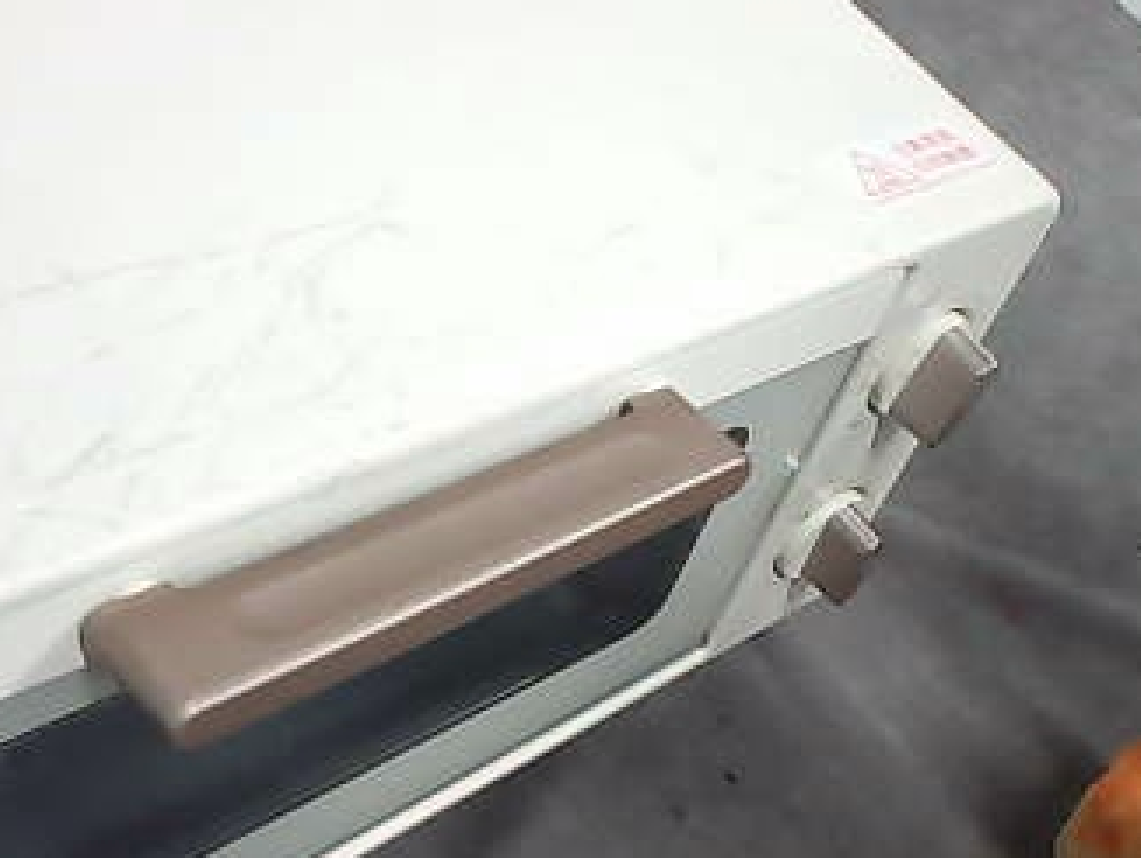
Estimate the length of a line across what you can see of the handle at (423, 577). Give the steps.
Actual size ≈ 2.5 cm
Endpoints: (397, 508), (445, 632)
Size in pixels = √((445 − 397)² + (632 − 508)²) = 133 px
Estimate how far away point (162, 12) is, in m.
0.340
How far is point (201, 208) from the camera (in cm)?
30.7
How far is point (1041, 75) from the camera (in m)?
0.907
